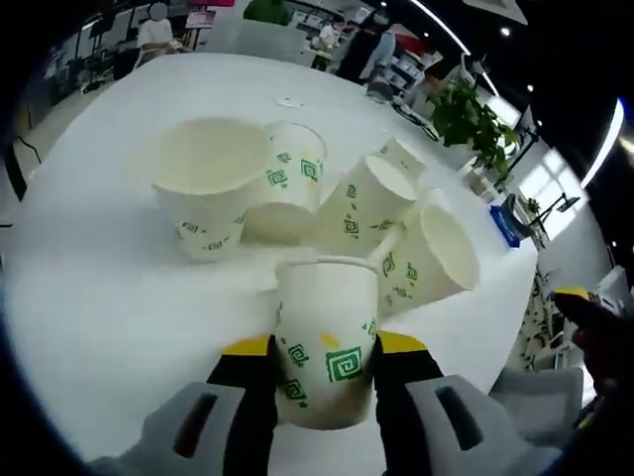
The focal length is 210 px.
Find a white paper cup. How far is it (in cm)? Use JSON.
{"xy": [374, 193], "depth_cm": 14.2}
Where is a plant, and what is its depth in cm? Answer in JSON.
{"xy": [463, 121], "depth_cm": 48.0}
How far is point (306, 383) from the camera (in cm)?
7.9
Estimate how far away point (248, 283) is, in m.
0.15
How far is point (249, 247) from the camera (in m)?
0.17
